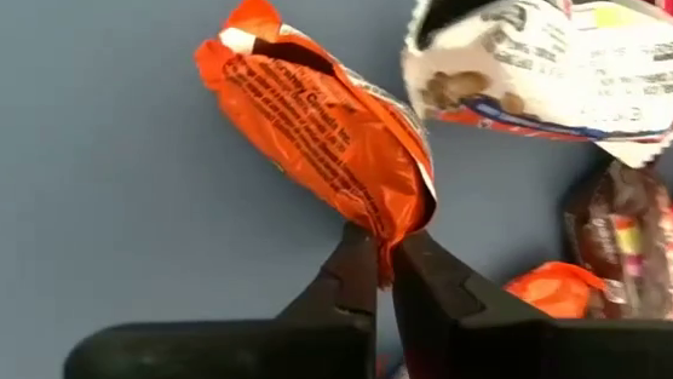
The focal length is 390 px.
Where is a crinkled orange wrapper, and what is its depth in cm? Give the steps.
Pixel: (327, 125)
Edges: (230, 17), (422, 226)
Size in pixels = √((422 − 230)² + (226 − 17)²) = 284 px
Physical size ≈ 6.0 cm
Distance from the camera = focal length × physical size / size in pixels = 390 × 6.0 / 284 = 8.2 cm
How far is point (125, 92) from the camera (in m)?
0.086
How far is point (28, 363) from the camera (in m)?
0.094
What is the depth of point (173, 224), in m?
0.096
